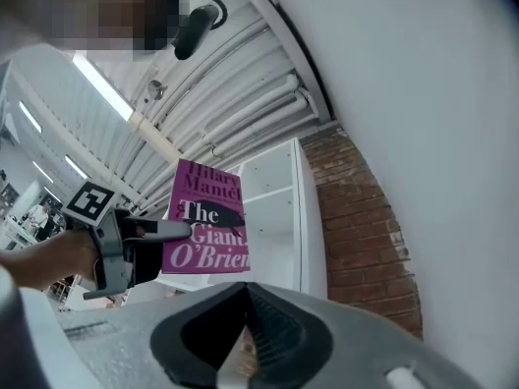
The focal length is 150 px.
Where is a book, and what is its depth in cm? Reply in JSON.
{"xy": [209, 231], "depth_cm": 27.0}
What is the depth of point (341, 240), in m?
0.55
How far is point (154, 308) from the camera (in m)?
0.06
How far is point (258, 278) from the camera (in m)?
0.59
